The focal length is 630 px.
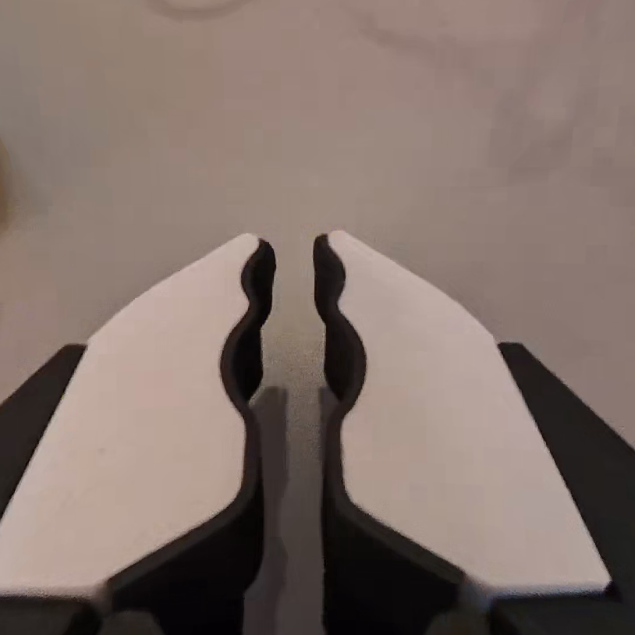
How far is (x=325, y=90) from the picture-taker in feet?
0.704

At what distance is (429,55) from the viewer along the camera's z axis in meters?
0.220

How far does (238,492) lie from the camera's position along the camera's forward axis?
2.86 inches

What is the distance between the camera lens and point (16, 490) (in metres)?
0.072

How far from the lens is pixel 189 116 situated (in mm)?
211

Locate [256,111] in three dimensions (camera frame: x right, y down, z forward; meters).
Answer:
(-0.022, -0.071, 0.212)

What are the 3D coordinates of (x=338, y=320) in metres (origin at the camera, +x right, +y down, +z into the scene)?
(0.003, 0.000, 0.100)

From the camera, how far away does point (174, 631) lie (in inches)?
2.88

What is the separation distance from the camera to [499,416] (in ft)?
0.274

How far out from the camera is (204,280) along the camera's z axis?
10.9cm

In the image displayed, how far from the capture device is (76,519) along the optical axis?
6.9cm
